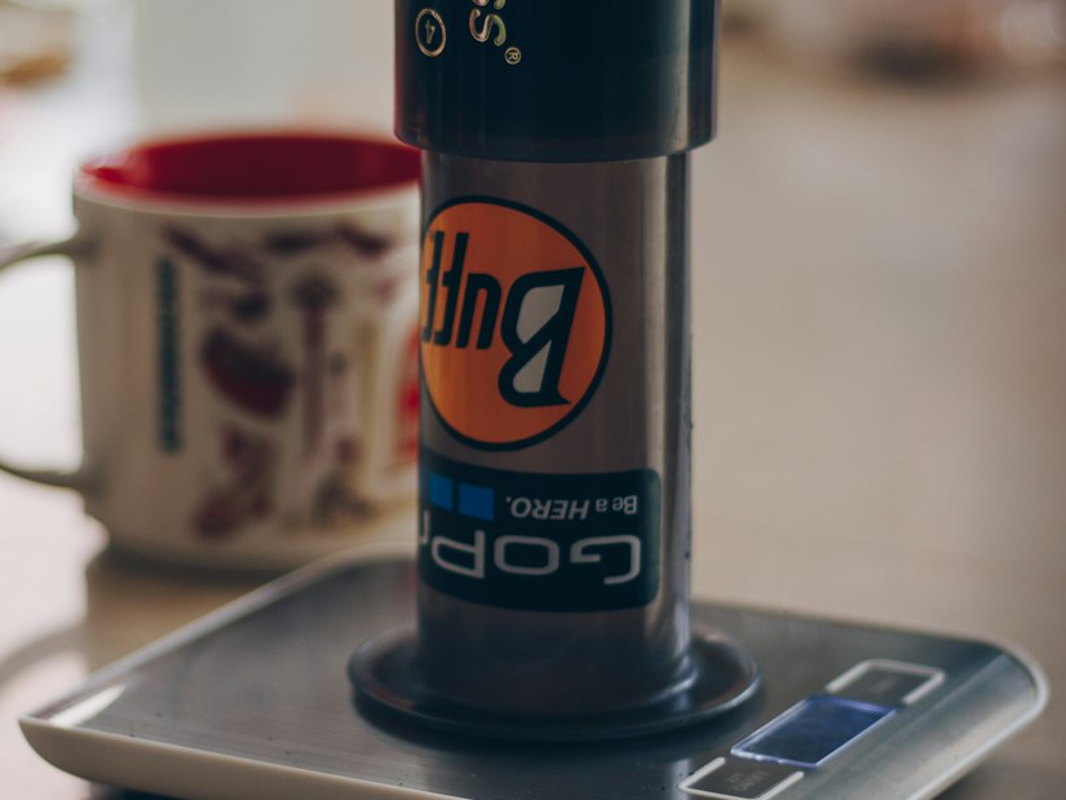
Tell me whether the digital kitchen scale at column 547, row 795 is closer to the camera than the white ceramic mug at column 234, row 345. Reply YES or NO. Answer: YES
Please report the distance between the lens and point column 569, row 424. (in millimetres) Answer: 707 millimetres
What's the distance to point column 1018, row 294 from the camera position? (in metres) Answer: 1.155 metres
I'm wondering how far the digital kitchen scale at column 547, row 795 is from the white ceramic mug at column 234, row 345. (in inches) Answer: 8.0 inches
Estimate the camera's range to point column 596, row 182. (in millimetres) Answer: 700 millimetres
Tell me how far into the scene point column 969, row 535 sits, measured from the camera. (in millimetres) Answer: 912 millimetres
